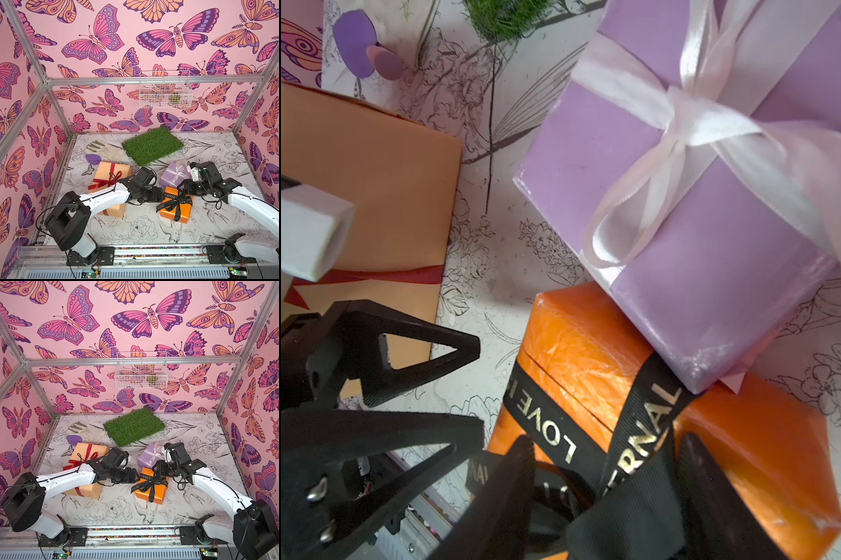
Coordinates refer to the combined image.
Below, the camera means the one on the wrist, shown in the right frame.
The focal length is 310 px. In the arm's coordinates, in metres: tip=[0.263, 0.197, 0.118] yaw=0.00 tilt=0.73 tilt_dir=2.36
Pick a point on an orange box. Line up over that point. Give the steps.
Orange box: pixel (760, 435)
Where the gripper would land: (647, 418)
Error right in the picture ~ 0.037 m
Error up in the picture ~ -0.003 m
Picture right, in the arm's axes = (cos(yaw), sin(yaw)) = (cos(0.00), sin(0.00)) = (1.000, 0.000)
Picture up, in the arm's axes = (-sin(yaw), cos(yaw)) = (0.000, 1.000)
Move = error right * picture right + error up * picture up = 0.037 * (1.000, 0.000) + (-0.003) * (0.000, 1.000) = (0.037, -0.003) m
New position = tip + move = (0.263, 0.197) + (0.037, -0.003) = (0.300, 0.194) m
Length of the move = sqrt(0.037**2 + (-0.003)**2) = 0.037 m
Lined up before the move (within 0.02 m)? 0.037 >= 0.02, so no
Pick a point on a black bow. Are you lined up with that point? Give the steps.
Black bow: pixel (624, 519)
Where the gripper would land: (647, 418)
Error right in the picture ~ -0.002 m
Error up in the picture ~ -0.028 m
Picture right, in the arm's axes = (cos(yaw), sin(yaw)) = (cos(0.00), sin(0.00)) = (1.000, 0.000)
Picture up, in the arm's axes = (-sin(yaw), cos(yaw)) = (0.000, 1.000)
Move = error right * picture right + error up * picture up = -0.002 * (1.000, 0.000) + (-0.028) * (0.000, 1.000) = (-0.002, -0.028) m
New position = tip + move = (0.263, 0.197) + (-0.002, -0.028) = (0.261, 0.169) m
Length of the move = sqrt((-0.002)**2 + (-0.028)**2) = 0.028 m
Lined up (within 0.02 m)? 0.028 >= 0.02, so no
